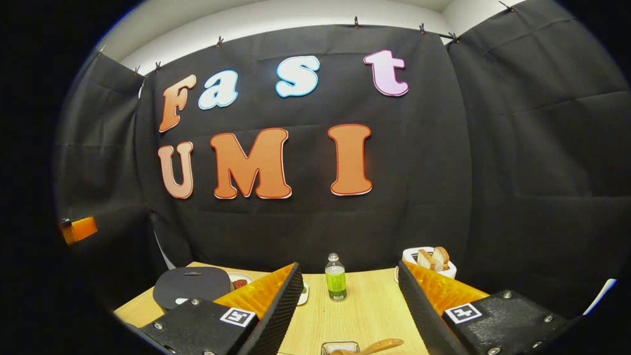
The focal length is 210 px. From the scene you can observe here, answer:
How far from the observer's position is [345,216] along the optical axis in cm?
80.8

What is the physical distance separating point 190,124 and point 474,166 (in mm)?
1391

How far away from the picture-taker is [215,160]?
0.842 m

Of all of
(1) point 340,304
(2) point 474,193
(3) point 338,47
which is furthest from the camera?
(3) point 338,47

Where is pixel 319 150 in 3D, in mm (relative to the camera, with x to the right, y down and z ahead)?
(14, -124, 806)

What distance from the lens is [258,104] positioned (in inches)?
31.80

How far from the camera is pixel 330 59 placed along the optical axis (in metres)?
0.785

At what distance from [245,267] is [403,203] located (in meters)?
0.829

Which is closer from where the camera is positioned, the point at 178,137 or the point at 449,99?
the point at 449,99

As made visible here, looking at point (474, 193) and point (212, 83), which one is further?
point (212, 83)

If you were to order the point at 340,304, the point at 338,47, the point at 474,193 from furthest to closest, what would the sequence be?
1. the point at 338,47
2. the point at 474,193
3. the point at 340,304

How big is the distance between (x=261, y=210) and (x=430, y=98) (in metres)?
0.944

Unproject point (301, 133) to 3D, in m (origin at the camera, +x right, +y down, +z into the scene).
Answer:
(-0.062, -0.199, 0.802)

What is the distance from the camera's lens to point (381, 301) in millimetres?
516

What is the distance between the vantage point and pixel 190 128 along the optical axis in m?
0.846

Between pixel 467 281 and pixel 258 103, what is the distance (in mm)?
1360

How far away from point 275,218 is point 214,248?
0.429m

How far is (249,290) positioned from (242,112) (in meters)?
0.867

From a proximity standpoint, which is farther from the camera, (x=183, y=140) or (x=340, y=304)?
(x=183, y=140)

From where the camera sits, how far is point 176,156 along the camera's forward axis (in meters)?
0.873

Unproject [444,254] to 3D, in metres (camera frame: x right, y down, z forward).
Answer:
(0.341, 0.244, 0.429)

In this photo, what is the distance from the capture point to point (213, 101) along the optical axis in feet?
2.705

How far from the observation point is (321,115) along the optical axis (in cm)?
79.5
